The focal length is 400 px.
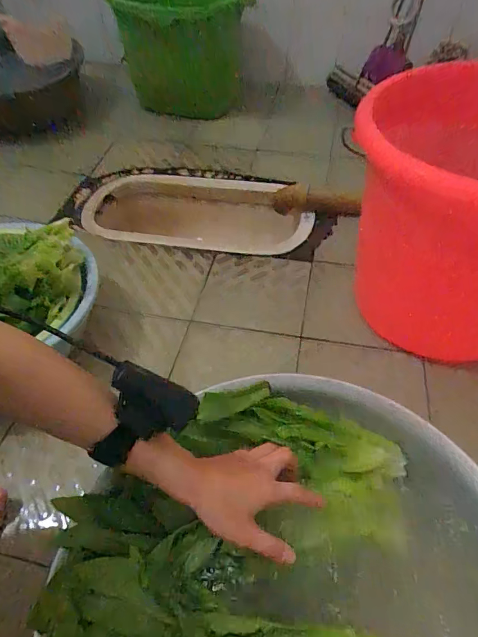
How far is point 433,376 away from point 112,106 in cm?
103.5

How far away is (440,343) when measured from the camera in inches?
33.52

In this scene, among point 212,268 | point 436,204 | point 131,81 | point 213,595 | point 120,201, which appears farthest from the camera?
point 120,201

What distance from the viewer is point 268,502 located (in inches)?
14.48

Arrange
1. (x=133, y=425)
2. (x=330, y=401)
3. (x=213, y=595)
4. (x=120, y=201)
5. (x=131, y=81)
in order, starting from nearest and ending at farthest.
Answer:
(x=133, y=425) < (x=213, y=595) < (x=330, y=401) < (x=131, y=81) < (x=120, y=201)

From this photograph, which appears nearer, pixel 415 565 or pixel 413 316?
pixel 415 565

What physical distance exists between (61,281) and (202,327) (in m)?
0.25

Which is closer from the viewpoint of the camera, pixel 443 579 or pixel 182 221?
pixel 443 579

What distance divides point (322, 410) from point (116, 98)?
1004mm

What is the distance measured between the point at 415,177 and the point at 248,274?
34.7cm

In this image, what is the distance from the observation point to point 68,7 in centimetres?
86.1

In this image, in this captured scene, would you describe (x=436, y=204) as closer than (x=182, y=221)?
Yes

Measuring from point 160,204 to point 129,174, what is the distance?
0.11 metres

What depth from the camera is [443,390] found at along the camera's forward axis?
632 mm

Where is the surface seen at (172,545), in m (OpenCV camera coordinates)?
(-0.065, 0.224, 0.391)

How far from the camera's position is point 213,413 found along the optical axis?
18.29 inches

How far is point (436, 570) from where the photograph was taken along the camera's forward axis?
384 mm

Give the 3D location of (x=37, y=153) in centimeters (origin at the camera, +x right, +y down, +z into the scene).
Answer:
(-51.6, -42.2, 101.4)

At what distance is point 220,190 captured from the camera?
3.434 ft

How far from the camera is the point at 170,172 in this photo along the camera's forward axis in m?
1.06

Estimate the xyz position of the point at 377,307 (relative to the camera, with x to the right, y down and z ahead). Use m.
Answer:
(0.314, -0.025, 0.900)

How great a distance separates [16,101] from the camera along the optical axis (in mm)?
1024

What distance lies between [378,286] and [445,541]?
56.3 cm
